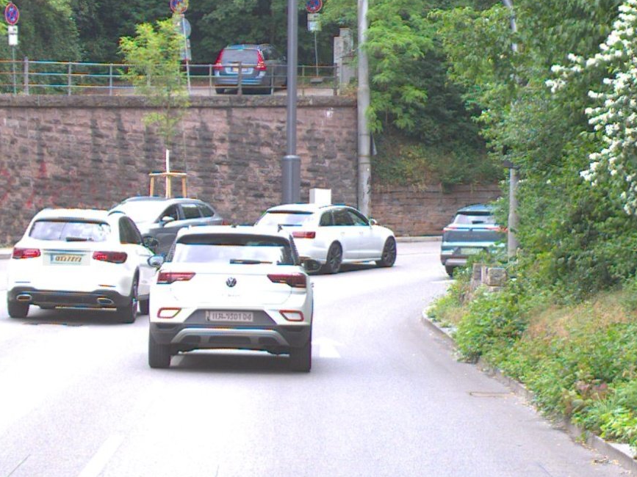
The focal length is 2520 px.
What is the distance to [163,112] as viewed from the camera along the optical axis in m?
67.4

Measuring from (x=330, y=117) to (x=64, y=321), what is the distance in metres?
35.7

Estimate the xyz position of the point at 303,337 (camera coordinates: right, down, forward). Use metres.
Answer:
(-0.15, 1.03, 26.22)

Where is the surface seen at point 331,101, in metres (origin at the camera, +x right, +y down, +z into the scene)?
(0.37, -3.86, 71.64)

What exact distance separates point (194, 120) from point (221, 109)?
419cm

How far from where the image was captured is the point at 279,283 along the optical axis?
85.8 ft

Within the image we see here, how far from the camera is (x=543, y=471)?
1686cm

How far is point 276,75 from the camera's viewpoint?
78277 millimetres

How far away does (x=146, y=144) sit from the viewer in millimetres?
66840

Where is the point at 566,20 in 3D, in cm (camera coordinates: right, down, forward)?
(268, -234, 2717)

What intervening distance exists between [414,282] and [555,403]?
3078 centimetres

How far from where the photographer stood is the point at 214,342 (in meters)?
26.3

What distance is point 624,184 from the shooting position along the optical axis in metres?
26.5

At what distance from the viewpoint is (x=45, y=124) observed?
210ft

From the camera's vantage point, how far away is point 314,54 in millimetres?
69839

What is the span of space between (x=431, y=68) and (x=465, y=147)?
8.40 ft

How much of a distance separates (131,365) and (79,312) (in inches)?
445
